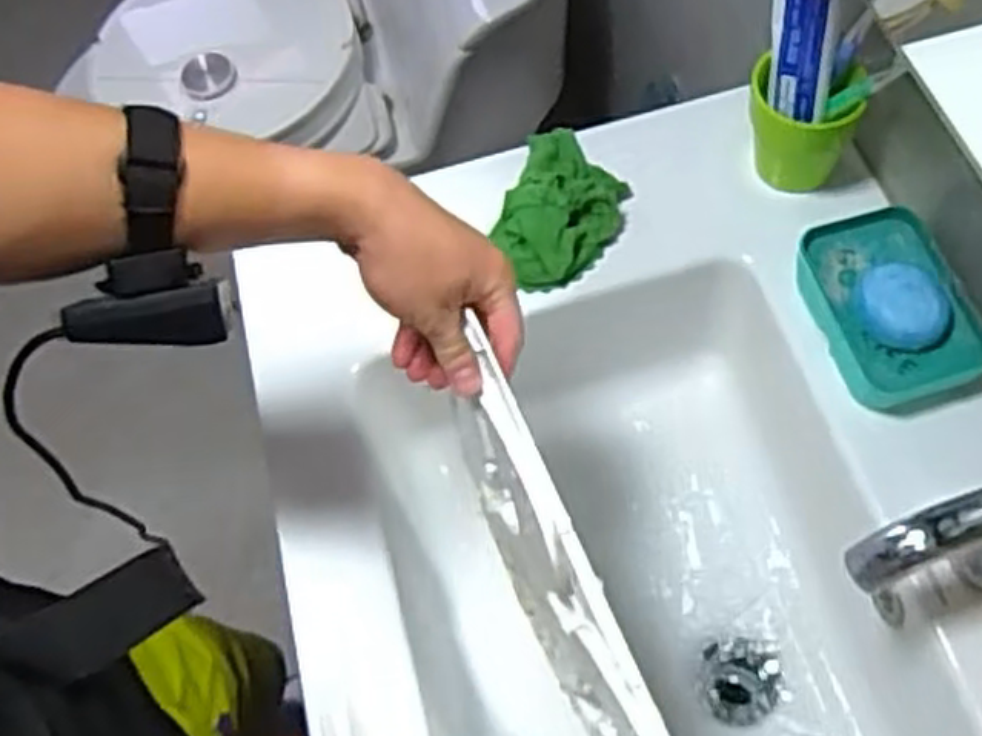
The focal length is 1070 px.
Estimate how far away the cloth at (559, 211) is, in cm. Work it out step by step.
Edge pixels: (624, 181), (519, 290)
True size ≈ 11.6 cm
Size in the image = √((624 − 519)² + (290 − 181)²) = 151 px
Depth = focal length × true size / size in the image = 1070 × 11.6 / 151 = 82.2 cm
